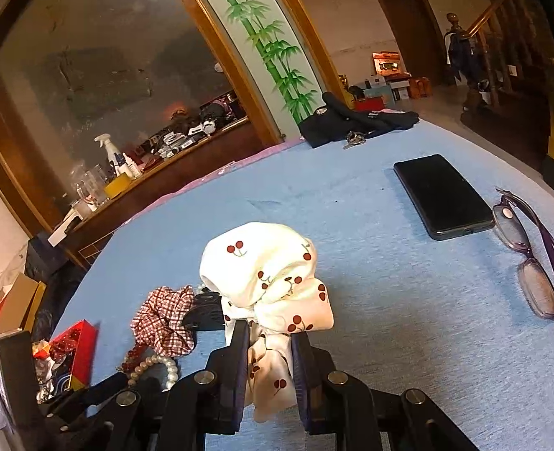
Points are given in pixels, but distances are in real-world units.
point-to-point distance pixel (105, 105)–pixel (133, 305): 94 centimeters
sensor-to-pixel (233, 363) distance: 8 centimeters
pixel (106, 266) z-depth: 52 centimeters
